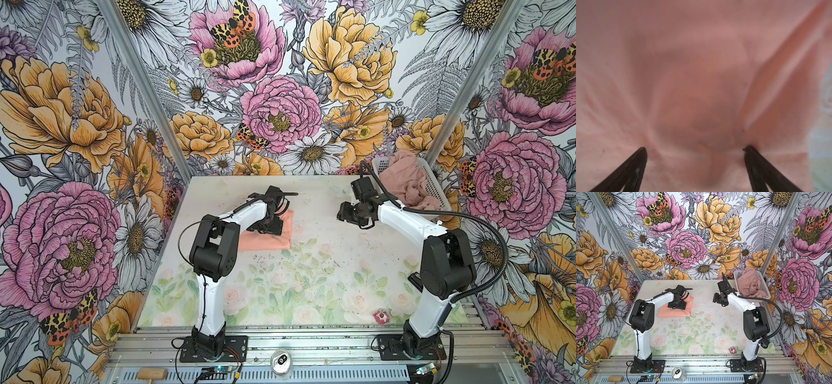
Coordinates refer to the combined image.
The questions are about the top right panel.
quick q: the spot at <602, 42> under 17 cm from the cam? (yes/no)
yes
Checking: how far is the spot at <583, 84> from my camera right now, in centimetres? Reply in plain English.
Relative to the camera, the spot at <583, 84> sits at a depth of 8.8 cm.
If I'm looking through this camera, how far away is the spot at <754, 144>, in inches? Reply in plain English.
Seen from the camera, the spot at <754, 144> lies at a depth of 4.1 in.
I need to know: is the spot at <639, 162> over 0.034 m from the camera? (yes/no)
yes
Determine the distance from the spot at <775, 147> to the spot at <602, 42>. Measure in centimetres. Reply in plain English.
Going straight from the spot at <775, 147> to the spot at <602, 42> covers 17.7 cm.
